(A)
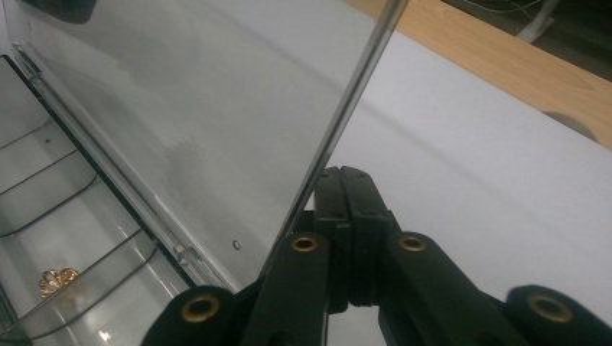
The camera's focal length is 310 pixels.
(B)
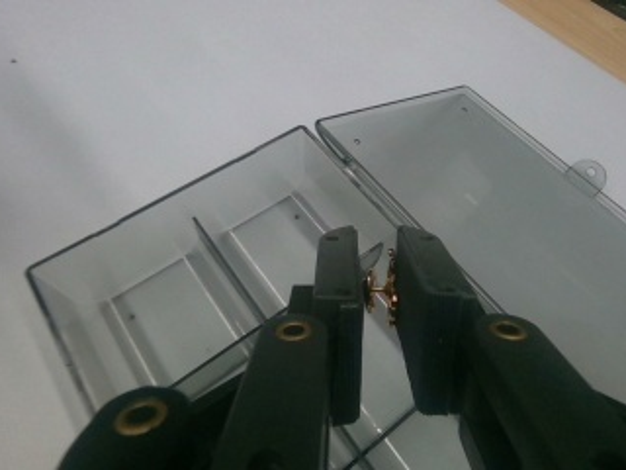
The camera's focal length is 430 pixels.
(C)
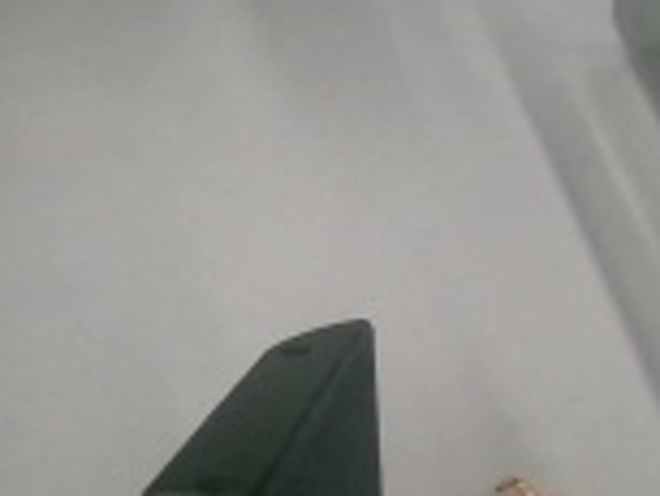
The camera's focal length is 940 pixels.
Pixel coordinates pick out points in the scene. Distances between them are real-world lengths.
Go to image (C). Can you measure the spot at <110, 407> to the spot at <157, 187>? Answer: From the spot at <110, 407> to the spot at <157, 187> it is 48mm.
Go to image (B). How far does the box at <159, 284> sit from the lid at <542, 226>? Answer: The segment joining the lid at <542, 226> and the box at <159, 284> has a length of 194mm.
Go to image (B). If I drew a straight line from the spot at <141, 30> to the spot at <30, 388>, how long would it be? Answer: The Euclidean distance from the spot at <141, 30> to the spot at <30, 388> measures 233mm.
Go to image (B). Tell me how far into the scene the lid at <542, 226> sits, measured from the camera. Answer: The depth of the lid at <542, 226> is 218mm.
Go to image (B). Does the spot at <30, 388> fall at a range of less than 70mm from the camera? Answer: No
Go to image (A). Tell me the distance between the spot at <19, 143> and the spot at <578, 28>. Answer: The direct distance between the spot at <19, 143> and the spot at <578, 28> works out to 1793mm.
